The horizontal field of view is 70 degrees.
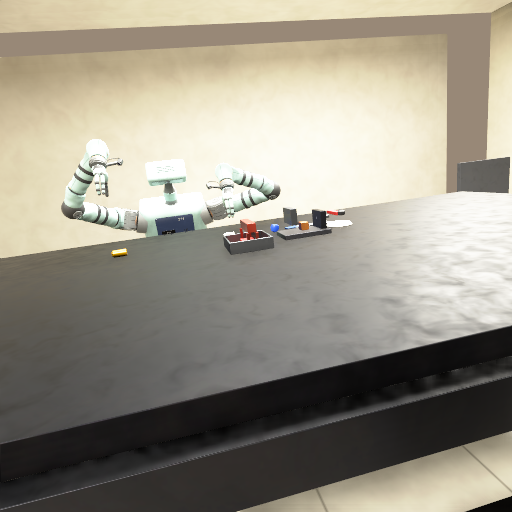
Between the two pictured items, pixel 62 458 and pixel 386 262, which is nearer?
pixel 62 458

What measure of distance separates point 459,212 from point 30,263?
1.738 m

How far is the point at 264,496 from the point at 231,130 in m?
6.675

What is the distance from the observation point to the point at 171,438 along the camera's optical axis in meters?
0.449

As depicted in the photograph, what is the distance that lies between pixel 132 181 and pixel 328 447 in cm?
655.9

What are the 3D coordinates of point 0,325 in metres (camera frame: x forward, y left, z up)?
(0.783, 0.551, -0.150)

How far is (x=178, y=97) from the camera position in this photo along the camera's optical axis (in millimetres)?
6288

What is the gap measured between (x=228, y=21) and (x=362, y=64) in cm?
297.3

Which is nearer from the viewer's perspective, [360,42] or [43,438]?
[43,438]

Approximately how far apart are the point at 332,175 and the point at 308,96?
1.537m

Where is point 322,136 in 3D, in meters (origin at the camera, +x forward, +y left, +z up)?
(6.971, -1.278, 2.296)

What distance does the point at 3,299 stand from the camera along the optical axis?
3.221 ft

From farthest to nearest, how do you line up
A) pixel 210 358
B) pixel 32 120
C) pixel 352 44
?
pixel 352 44
pixel 32 120
pixel 210 358

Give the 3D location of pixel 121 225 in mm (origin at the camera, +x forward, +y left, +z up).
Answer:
(1745, 647, 147)

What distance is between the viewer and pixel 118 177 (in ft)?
20.814

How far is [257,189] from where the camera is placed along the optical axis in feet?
5.638

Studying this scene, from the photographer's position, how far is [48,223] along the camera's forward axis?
625.5 cm

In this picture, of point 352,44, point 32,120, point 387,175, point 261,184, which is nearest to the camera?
point 261,184

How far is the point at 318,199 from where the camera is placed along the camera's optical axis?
7.213 m

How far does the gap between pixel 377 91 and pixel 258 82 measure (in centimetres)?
236.1

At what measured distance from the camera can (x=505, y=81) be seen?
5.951m

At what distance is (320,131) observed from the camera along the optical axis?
694.2cm

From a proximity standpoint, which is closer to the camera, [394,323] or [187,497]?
[187,497]
